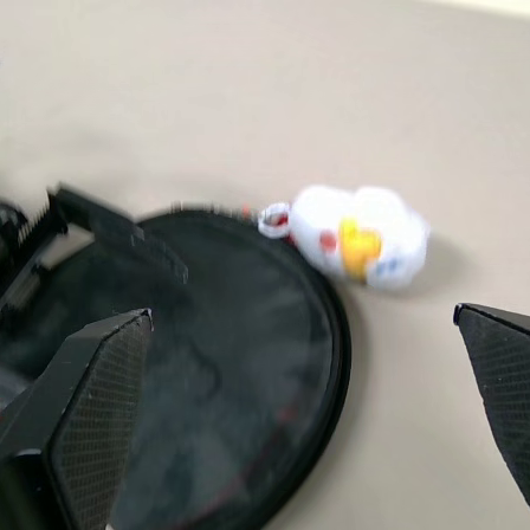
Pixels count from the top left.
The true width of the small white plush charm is 0.044 m.
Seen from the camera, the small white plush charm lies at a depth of 0.219 m.
